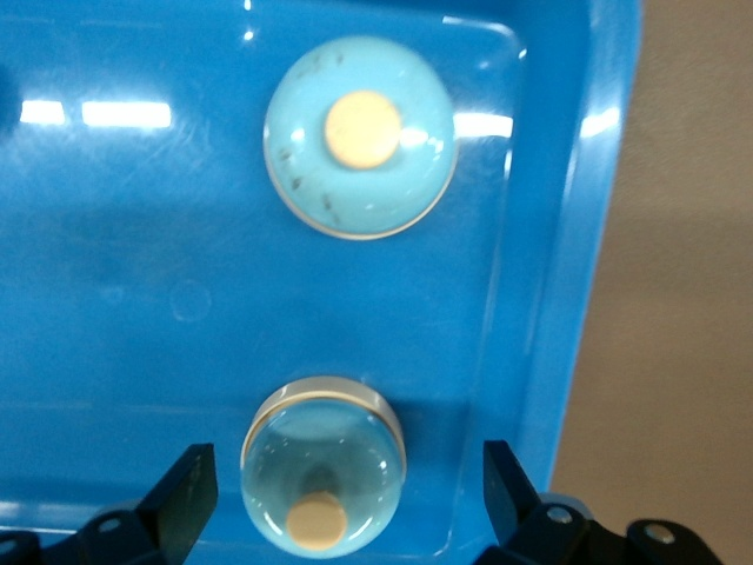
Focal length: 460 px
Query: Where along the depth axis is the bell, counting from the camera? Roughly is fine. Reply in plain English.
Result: Approximately 12 cm.
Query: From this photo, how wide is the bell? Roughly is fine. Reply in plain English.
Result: Approximately 6 cm.
